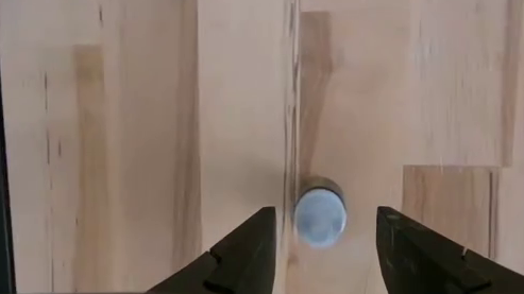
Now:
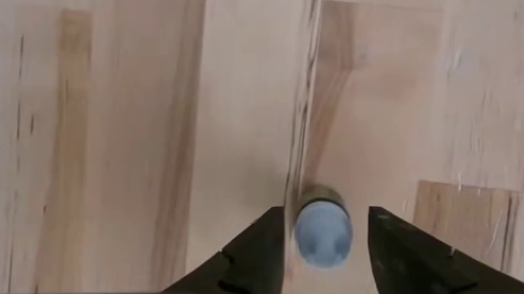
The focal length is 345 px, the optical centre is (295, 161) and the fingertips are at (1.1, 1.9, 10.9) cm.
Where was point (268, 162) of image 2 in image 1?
[266, 160]
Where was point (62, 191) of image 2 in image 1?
[90, 204]
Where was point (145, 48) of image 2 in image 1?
[149, 72]
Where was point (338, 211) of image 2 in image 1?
[333, 196]
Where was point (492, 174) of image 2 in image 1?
[471, 153]
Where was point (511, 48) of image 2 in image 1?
[476, 36]
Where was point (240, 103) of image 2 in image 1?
[236, 111]
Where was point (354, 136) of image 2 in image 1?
[341, 130]
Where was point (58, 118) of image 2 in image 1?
[81, 141]
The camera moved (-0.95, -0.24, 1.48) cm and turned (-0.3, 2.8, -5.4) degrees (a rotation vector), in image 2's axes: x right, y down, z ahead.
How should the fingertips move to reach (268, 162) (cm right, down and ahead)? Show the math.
Same point in image 1: (266, 160)
Lens distortion: small
Without the rotation = (266, 160) rotated by (0.3, -2.8, 5.4) degrees = (249, 155)
Parallax in x = 249 - 268 = -19 px
Pixels from centre = 249 - 295 = -46 px
Depth = (focal length * move right - pixels from centre * move ahead) / parallax = (345 * (-0.95) - (-46) * 1.48) / (-19) = (-327.75 - (-68.08)) / (-19) = -259.67 / (-19) = 13.7 cm
Right of the camera = (x - centre x) * depth / focal length = (268 - 295) * 13.7 / 345 = -1.1 cm
Down from the camera = (y - centre y) * depth / focal length = (162 - 161) * 13.7 / 345 = 0.0 cm
Offset = (right, down, depth) - fingertips = (-1.1, 0.0, 13.7) - (1.1, 1.9, 10.9) = (-2.2, -1.9, 2.8) cm
Between the fingers? no
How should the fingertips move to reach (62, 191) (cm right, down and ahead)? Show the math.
Same point in image 1: (90, 204)
Lens distortion: small
Without the rotation = (90, 204) rotated by (0.3, -2.8, 5.4) degrees = (63, 183)
Parallax in y = 183 - 191 = -8 px, too small to triangulate
Depth by eye: about 13.8 cm
Right of the camera = (x - centre x) * depth / focal length = (62 - 295) * 13.8 / 345 = -9.3 cm
Down from the camera = (y - centre y) * depth / focal length = (191 - 161) * 13.8 / 345 = 1.2 cm
Offset = (right, down, depth) - fingertips = (-9.3, 1.2, 13.8) - (1.1, 1.9, 10.9) = (-10.4, -0.7, 2.9) cm
Between the fingers? no
